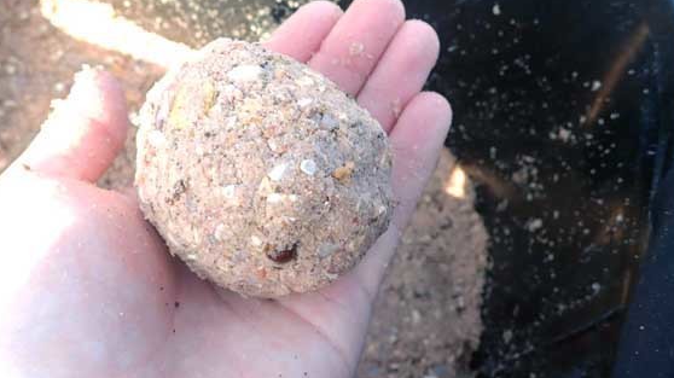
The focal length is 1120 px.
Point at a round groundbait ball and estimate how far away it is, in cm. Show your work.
Position in the image: (260, 172)
Opposite edges: (154, 87), (364, 251)
Size in pixels = √((364 - 154)² + (251 - 87)²) = 266 px
True size ≈ 6.5 cm
Distance from the camera = focal length · true size / size in pixels = 1120 · 6.5 / 266 = 27.4 cm
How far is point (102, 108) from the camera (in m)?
0.302
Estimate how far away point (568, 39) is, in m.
0.366
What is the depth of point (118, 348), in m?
0.281
